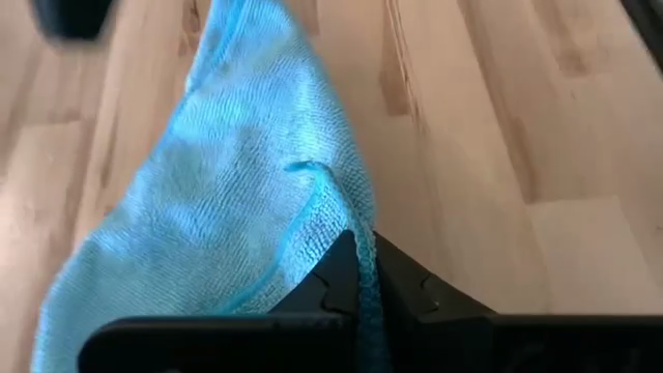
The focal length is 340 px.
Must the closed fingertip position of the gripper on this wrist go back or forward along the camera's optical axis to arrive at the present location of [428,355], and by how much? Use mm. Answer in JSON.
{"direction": "back", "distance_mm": 57}

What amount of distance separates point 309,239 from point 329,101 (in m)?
0.07

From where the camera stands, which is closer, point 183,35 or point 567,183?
point 567,183

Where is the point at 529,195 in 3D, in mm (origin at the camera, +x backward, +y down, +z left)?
(-159, 3, -93)

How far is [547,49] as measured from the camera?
0.19 m

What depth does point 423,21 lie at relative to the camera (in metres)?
0.20

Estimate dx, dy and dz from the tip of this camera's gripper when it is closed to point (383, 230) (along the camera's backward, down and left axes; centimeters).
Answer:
(-4.7, 0.0, -1.3)

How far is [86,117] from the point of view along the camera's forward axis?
0.19m

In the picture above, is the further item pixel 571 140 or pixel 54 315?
pixel 571 140

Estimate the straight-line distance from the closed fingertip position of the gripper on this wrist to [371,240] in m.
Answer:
0.01

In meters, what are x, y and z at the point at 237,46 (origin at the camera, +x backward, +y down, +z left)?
(-0.192, -0.082, 0.055)

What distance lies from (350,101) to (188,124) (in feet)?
0.29

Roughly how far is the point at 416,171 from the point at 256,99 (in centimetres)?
9.0

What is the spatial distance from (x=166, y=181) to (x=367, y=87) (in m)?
0.12

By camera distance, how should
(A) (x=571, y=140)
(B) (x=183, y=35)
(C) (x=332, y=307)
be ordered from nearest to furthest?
(C) (x=332, y=307) → (A) (x=571, y=140) → (B) (x=183, y=35)

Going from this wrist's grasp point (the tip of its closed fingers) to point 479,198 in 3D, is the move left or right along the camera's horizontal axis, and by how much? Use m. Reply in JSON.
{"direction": "right", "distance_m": 0.059}

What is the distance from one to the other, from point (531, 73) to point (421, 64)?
0.201 feet

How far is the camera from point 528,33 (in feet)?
0.65

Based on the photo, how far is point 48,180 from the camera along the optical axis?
0.575 ft

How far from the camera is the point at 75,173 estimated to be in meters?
0.18

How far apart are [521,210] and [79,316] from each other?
203 mm

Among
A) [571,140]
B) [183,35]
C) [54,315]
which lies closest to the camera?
[54,315]

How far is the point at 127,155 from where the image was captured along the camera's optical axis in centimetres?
17.9

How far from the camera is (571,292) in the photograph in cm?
14.2

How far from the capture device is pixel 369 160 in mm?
171

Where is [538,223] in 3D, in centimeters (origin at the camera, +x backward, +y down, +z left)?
(-15.4, 1.5, -9.4)
